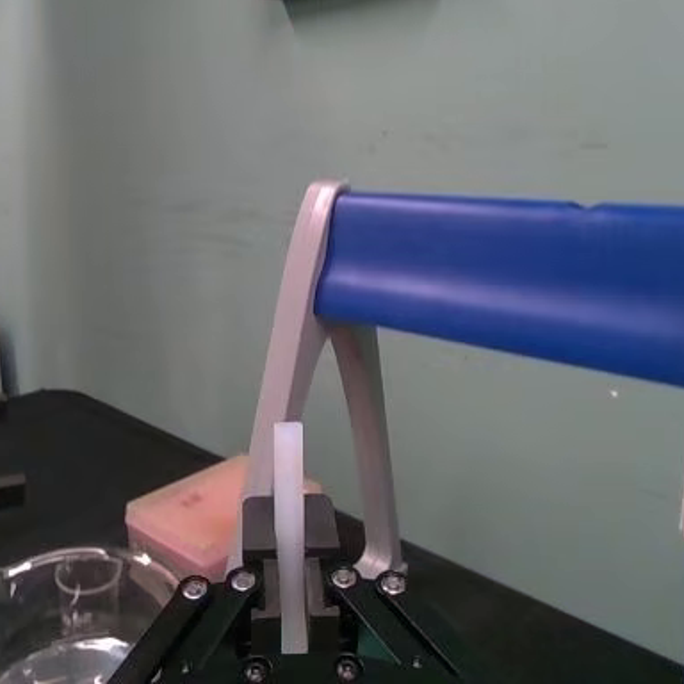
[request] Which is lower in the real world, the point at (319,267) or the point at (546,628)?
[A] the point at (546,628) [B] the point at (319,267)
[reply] [A]
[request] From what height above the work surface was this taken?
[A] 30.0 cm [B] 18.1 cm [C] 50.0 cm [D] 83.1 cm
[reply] [A]
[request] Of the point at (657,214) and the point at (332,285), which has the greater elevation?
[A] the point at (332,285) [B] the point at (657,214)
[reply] [B]
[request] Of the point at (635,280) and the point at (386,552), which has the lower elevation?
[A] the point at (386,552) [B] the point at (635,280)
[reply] [A]
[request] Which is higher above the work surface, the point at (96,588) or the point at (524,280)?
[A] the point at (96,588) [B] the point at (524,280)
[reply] [B]
